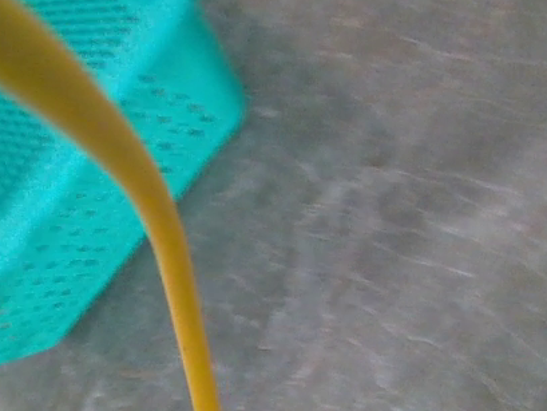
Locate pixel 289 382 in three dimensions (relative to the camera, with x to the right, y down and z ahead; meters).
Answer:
(0.007, 0.079, 0.230)

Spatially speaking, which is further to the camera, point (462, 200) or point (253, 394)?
point (253, 394)

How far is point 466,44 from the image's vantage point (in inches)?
8.89

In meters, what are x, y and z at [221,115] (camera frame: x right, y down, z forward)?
(-0.025, -0.042, 0.250)

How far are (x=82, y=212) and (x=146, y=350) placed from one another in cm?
9.6

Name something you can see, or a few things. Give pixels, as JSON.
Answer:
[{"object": "yellow cable", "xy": [163, 217]}]

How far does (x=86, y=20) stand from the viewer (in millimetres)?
356

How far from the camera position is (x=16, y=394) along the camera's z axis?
32.1 centimetres

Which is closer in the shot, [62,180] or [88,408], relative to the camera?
[62,180]

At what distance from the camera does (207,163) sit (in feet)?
0.922

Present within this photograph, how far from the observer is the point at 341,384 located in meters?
0.219

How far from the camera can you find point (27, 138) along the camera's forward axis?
36.0 cm

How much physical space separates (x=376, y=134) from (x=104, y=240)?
137 mm

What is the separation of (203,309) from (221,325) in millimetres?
14

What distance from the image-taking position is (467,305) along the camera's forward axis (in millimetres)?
202

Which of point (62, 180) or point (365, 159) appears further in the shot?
point (365, 159)

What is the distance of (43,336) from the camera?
277 mm

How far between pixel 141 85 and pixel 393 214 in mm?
115
